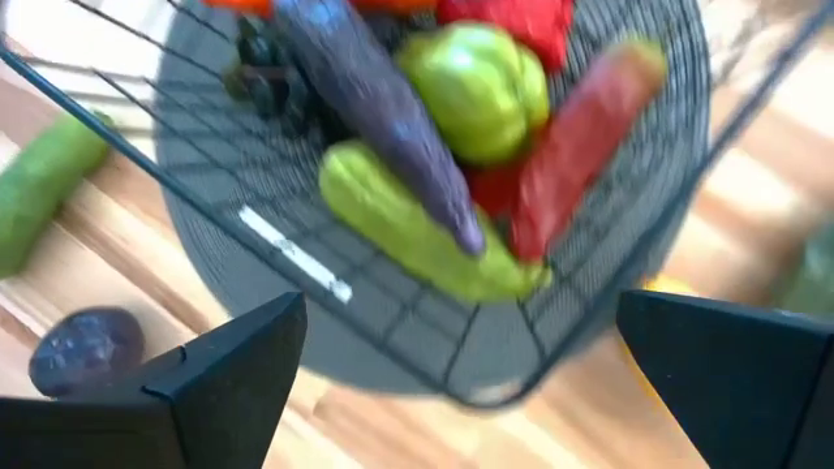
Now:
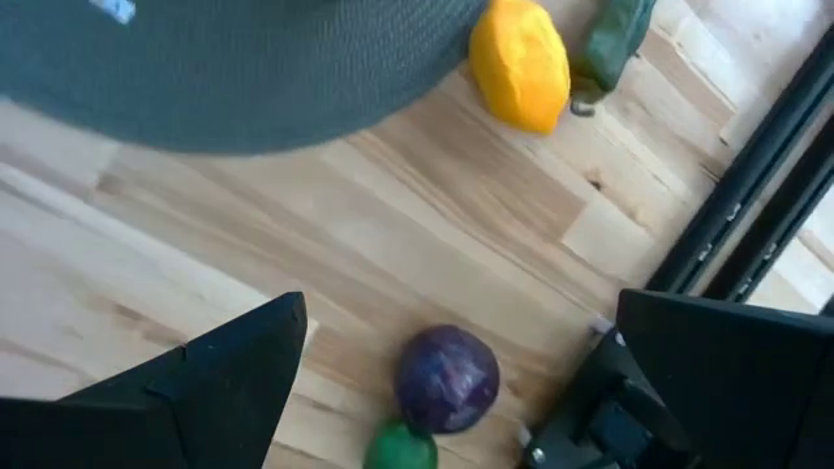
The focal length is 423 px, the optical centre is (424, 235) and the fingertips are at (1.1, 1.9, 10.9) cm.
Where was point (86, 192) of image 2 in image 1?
[307, 414]
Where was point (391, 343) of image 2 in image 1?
out of view
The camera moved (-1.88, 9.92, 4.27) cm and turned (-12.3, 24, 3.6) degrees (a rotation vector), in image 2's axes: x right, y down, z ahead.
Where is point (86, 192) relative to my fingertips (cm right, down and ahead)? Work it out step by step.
In image 1: (307, 414)
Lens distortion: small
Without the rotation = (307, 414) rotated by (12.3, -24, -3.6) degrees = (107, 355)
Disparity in y = 355 - 192 = 163 px
Pixels from centre = 355 - 235 = 120 px
Depth = (focal length * move down - pixels from centre * move ahead) / disparity = (423 * 9.92 - 120 * 4.27) / 163 = (4196.16 - 512.4) / 163 = 3683.76 / 163 = 22.6 cm
Right of the camera ~ -18.3 cm
Down from the camera ~ -2.4 cm
Offset = (right, down, depth) - fingertips = (-18.3, -2.4, 22.6) - (1.1, 1.9, 10.9) = (-19.4, -4.3, 11.7) cm
Between the fingers? no
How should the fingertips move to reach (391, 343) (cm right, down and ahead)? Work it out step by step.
In image 1: out of view, so can't triangulate
Estimated depth ~ 28.8 cm
Right of the camera = (x - centre x) * depth / focal length = (391 - 424) * 28.8 / 423 = -2.2 cm
Down from the camera = (y - centre y) * depth / focal length = (343 - 235) * 28.8 / 423 = 7.4 cm
Offset = (right, down, depth) - fingertips = (-2.2, 7.4, 28.8) - (1.1, 1.9, 10.9) = (-3.3, 5.5, 17.9) cm
Between the fingers? no
